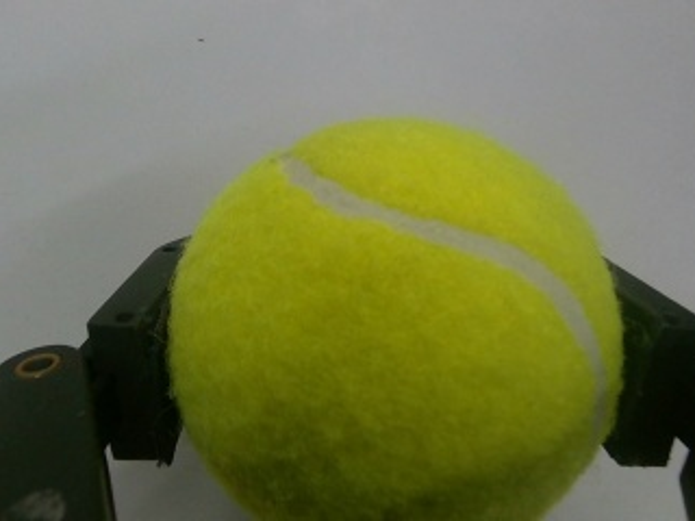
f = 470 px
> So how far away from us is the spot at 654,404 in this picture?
7.6 cm
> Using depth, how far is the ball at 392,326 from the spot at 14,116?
13.9 cm
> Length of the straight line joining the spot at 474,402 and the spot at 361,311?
1.5 cm
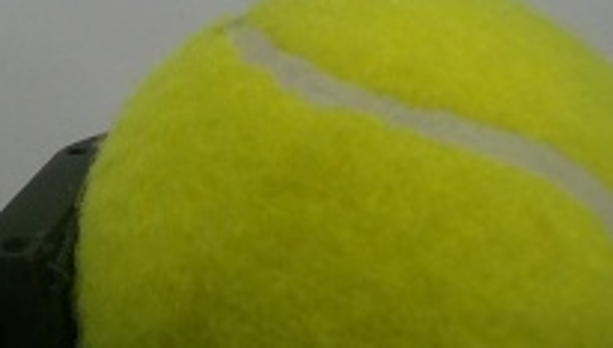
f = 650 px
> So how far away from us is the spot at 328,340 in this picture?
4.6 cm
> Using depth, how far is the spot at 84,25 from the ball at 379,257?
15.4 cm
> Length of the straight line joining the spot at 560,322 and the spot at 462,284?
0.8 cm
